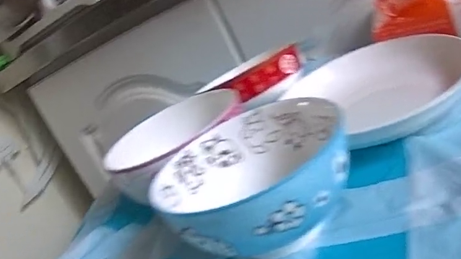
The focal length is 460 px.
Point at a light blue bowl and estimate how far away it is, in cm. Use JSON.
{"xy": [230, 181], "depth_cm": 30.0}
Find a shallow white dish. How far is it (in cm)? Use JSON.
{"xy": [395, 86], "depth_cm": 37.4}
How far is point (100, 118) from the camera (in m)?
0.69
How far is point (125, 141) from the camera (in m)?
0.40
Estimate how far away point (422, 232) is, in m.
0.21
